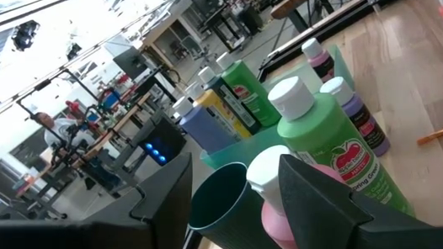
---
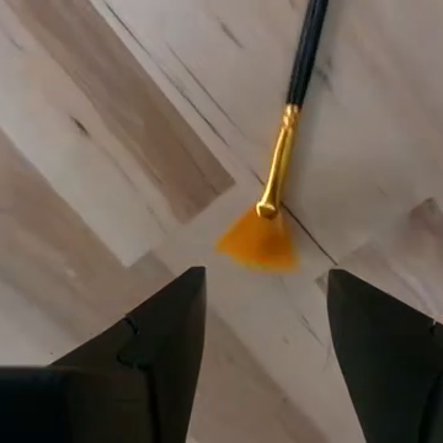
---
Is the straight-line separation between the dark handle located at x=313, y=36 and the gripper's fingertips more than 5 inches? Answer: Nope
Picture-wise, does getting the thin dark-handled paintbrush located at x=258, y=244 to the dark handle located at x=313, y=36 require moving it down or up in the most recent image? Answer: up
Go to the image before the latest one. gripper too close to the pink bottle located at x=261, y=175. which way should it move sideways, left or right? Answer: left
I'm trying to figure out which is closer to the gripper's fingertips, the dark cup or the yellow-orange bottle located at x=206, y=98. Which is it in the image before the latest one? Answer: dark cup
